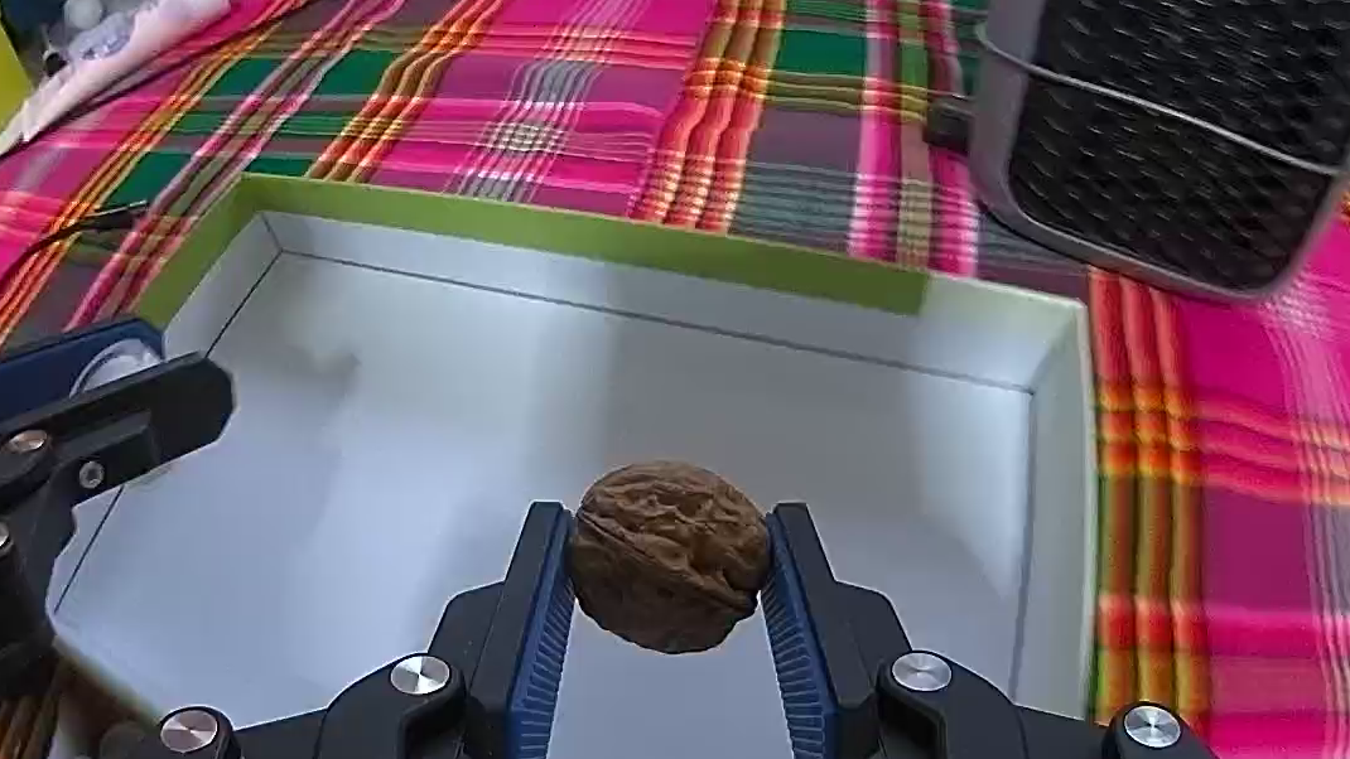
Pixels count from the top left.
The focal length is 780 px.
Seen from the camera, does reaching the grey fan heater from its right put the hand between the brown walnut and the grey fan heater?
no
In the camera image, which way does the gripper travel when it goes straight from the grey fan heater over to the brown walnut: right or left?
left
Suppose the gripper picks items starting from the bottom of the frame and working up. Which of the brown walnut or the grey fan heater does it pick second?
the grey fan heater
